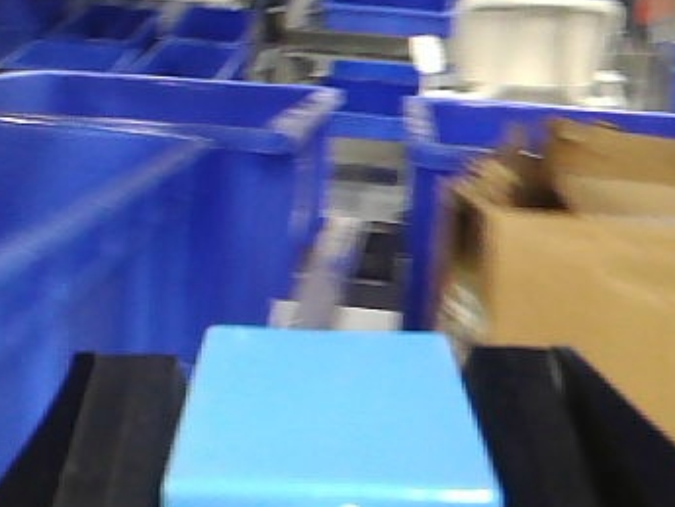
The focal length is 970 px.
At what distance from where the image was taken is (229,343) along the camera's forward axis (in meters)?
0.110

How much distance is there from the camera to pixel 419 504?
0.088m

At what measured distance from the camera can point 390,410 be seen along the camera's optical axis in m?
0.099

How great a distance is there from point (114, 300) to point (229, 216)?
195 mm

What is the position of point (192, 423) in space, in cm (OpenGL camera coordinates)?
(-1.4, -1.7, -9.7)

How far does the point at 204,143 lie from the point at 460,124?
44.4cm

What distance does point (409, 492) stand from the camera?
0.089 meters

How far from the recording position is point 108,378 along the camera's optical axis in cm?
10.5

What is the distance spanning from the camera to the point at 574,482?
0.093 m

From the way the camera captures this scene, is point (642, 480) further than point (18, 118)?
No

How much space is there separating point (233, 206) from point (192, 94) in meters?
0.444

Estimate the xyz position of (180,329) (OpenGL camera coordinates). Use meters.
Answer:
(-0.098, -0.047, -0.609)

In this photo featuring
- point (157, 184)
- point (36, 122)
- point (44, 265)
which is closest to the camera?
point (44, 265)

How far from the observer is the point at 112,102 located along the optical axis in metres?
1.062

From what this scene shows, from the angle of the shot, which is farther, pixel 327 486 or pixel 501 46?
pixel 501 46

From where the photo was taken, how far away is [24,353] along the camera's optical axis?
0.343 m

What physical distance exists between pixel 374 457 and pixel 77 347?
333mm

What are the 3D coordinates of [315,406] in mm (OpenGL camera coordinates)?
(-2, -15, -99)

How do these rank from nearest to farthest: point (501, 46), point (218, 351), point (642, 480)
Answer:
point (642, 480) < point (218, 351) < point (501, 46)

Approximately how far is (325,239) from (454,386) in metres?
0.870

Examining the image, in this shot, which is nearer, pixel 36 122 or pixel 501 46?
pixel 36 122

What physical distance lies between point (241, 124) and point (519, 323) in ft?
2.490

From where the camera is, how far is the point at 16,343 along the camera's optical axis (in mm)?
332
